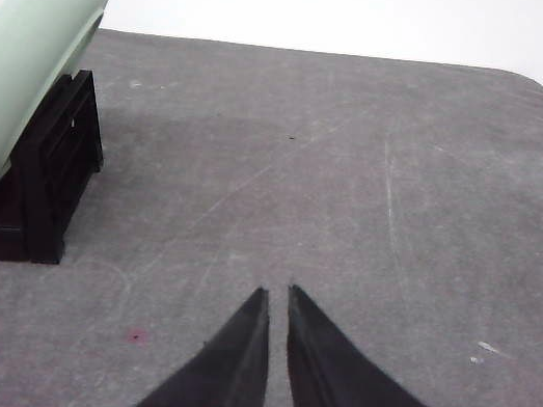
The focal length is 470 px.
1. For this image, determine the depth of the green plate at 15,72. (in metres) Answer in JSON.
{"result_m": 0.20}
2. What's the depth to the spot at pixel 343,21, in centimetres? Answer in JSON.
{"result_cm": 66}
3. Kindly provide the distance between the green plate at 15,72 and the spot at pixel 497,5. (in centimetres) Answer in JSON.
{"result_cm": 64}
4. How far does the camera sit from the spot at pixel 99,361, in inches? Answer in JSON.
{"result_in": 9}
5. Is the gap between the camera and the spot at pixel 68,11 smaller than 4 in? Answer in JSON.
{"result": false}
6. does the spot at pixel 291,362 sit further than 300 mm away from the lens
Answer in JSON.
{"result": false}
